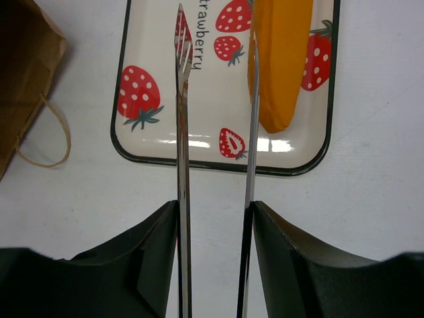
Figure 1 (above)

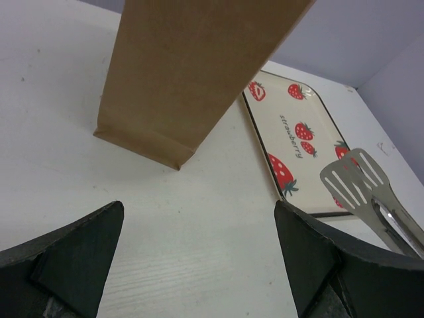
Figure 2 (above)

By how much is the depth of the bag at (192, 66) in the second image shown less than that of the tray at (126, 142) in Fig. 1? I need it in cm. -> 11.2 cm.
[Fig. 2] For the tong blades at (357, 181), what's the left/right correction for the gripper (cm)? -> 16.2 cm to the right.
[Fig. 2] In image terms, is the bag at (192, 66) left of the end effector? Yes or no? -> Yes.
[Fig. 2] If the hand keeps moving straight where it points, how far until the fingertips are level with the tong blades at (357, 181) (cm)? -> 8.7 cm.
